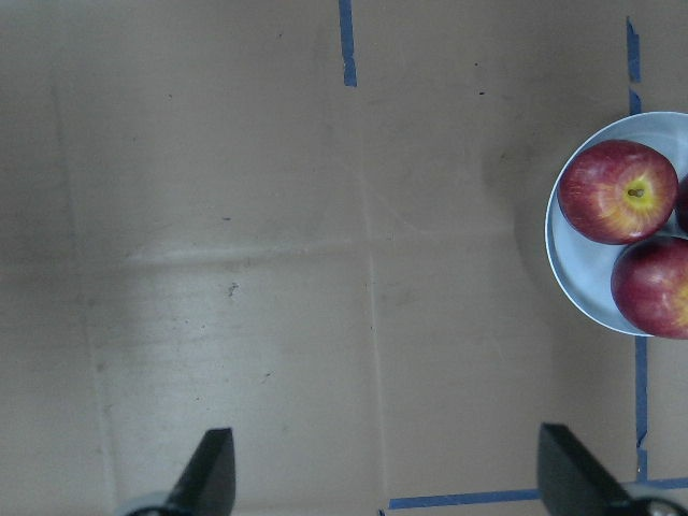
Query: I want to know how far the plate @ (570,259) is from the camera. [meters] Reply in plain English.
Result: The camera sees the plate @ (570,259) at a depth of 0.416 m.
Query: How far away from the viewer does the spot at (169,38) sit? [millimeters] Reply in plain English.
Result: The distance between the lens and the spot at (169,38) is 415 mm.
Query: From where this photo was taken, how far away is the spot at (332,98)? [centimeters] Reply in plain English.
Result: The range from the camera to the spot at (332,98) is 41.8 cm.
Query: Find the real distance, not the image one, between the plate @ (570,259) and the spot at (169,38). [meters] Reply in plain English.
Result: distance from the plate @ (570,259) to the spot at (169,38) is roughly 0.381 m
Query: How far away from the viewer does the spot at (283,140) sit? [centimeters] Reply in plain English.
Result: The spot at (283,140) appears at a camera distance of 42.1 cm.
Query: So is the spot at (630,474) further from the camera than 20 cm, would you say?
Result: yes
